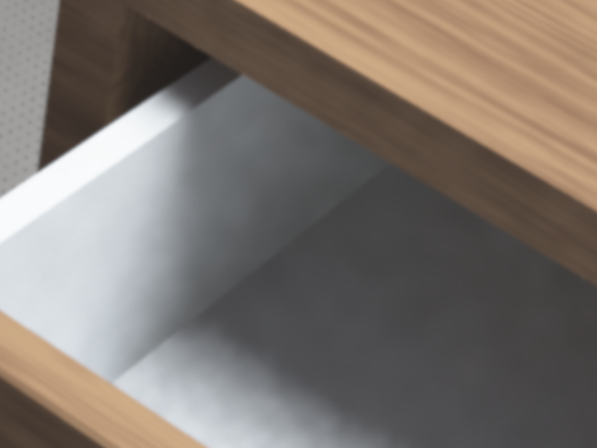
Find the distance between the point at <550, 369> and the camera. Measure in mm. No need to be exact. Digits only.
Answer:
539
Please report the distance between the lens and the point at <13, 128>. Measure in mm. No need to be exact. Digits only.
Answer:
2577
Depth ordering question: the point at <67, 200> in front of the point at <314, 201> relative to the camera?
Answer:
Yes
The point at <413, 412> — depth (mm)? No need to be exact. Digits only.
Answer:
521
How far are the point at <67, 200> and the point at <413, 412> from each other (mm)? No need to be exact. Digits only.
Answer:
112
